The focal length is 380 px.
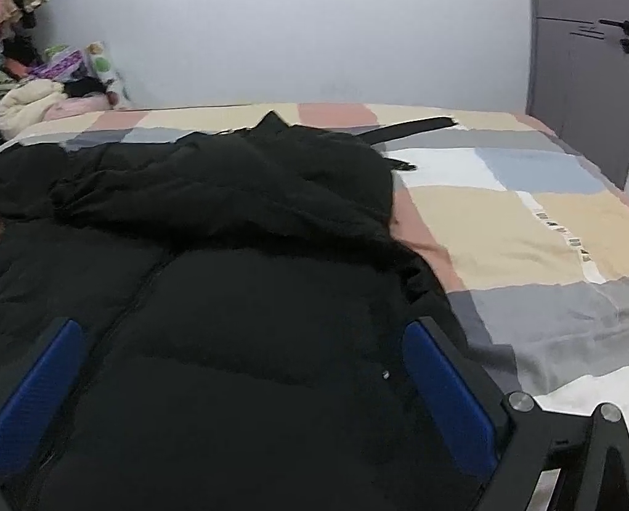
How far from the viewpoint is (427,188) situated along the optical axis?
0.574 meters

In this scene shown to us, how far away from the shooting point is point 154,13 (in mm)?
1573

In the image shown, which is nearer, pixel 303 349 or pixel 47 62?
pixel 303 349

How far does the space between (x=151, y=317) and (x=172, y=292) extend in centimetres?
3.6

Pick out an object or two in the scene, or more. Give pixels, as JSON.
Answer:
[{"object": "grey door", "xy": [584, 7]}]

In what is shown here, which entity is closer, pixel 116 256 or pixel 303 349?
pixel 303 349

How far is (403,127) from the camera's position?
30.81 inches

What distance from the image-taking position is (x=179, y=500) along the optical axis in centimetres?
14.4

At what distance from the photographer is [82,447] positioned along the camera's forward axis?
0.532ft

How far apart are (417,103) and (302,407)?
1890 millimetres

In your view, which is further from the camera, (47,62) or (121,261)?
(47,62)

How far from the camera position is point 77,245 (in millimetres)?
371

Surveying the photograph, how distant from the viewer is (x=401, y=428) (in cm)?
21.3

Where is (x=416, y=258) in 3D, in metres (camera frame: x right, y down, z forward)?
(0.095, 0.004, 0.346)

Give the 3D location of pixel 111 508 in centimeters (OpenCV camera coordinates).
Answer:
(-8.6, 12.4, 13.1)

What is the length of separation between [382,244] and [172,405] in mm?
244

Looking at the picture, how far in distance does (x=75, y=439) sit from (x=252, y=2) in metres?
1.942

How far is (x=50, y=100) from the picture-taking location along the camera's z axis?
1493mm
